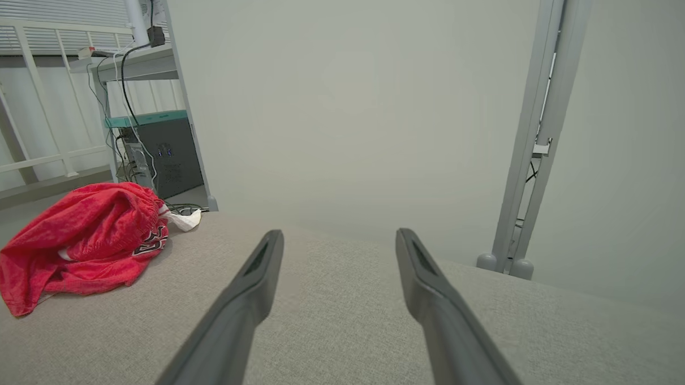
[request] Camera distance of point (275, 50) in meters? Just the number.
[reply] 0.739
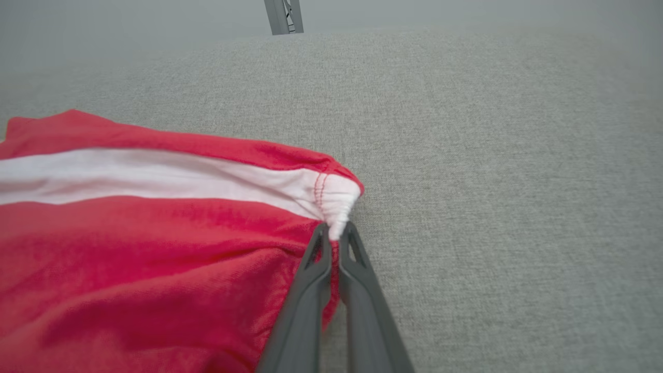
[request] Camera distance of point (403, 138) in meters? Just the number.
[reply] 0.159
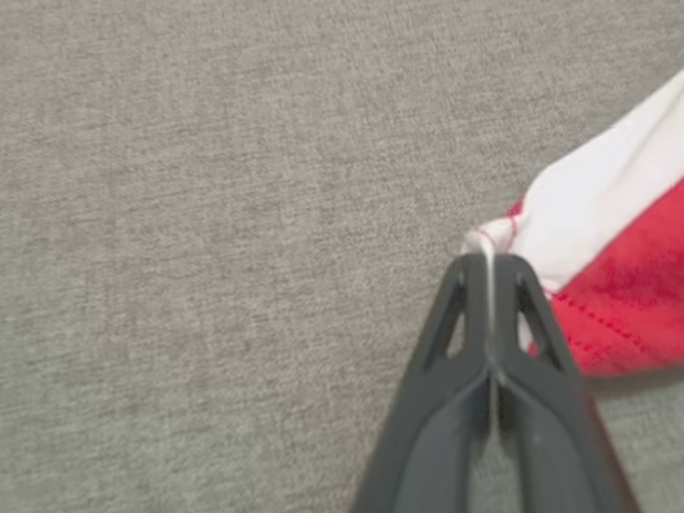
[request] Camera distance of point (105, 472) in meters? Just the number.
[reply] 0.132
